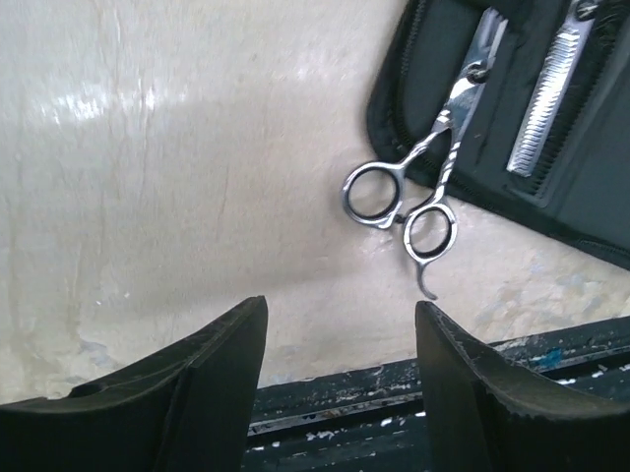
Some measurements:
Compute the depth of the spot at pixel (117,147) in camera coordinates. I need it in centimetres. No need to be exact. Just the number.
18
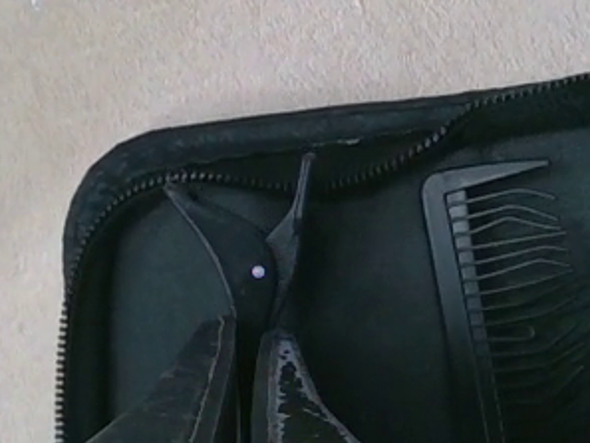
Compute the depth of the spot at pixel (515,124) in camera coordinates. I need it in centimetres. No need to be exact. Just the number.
15
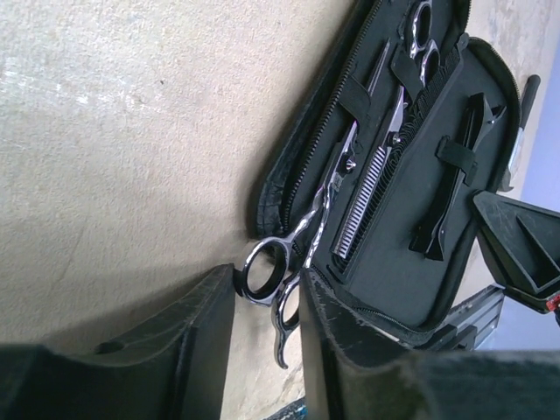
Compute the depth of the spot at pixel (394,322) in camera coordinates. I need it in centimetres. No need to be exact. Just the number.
24
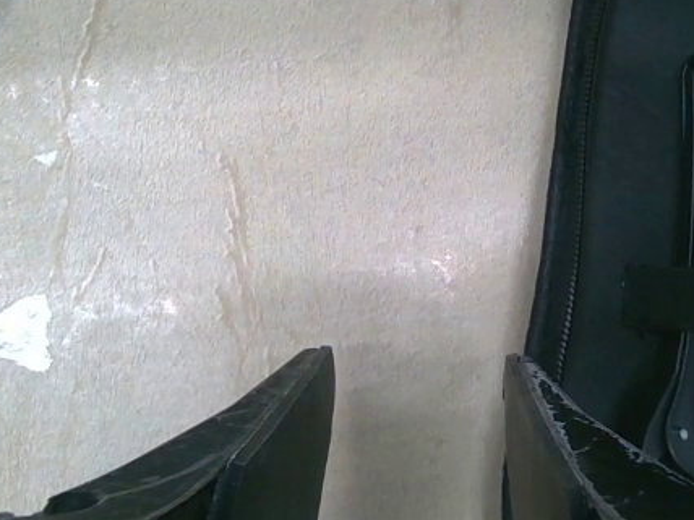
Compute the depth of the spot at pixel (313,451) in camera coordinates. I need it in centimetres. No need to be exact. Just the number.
13
